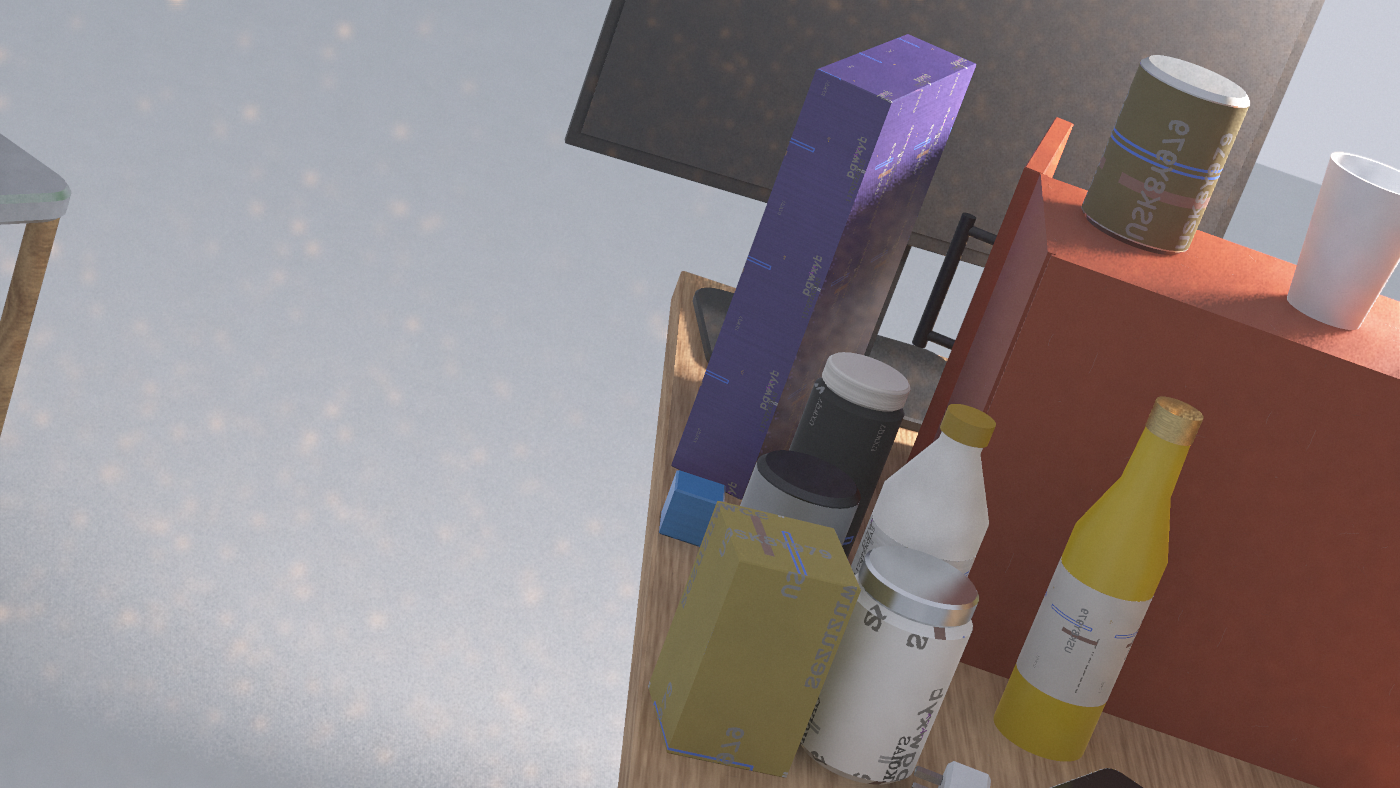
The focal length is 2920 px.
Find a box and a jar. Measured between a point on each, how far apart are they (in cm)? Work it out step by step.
Box: pixel (752, 639), depth ~ 161.2 cm
Jar: pixel (891, 666), depth ~ 164.6 cm
Gap across the image ~ 8.1 cm
Depth gap = 164.6 - 161.2 = 3.4 cm
Total distance = sqrt(gap across the image**2 + depth gap**2) = sqrt(8.1**2 + 3.4**2) = 8.8 cm
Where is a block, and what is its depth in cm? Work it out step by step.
Location: (689, 507)
Edges: (681, 540), (702, 478)
Size in the image = sqrt((702 - 681)**2 + (540 - 478)**2) = 65 px
True size ~ 4.3 cm
Depth = focal length * true size / size in the image = 2920 * 4.3 / 65 = 193.2 cm
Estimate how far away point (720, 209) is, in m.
4.852
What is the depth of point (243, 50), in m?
4.773
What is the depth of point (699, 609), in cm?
163.9
